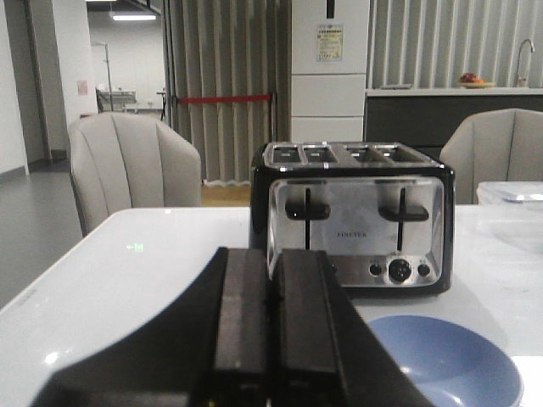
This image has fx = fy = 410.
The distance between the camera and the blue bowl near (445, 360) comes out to 38.9 centimetres.
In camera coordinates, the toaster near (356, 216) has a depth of 51.2 centimetres.
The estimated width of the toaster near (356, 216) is 25.0 centimetres.
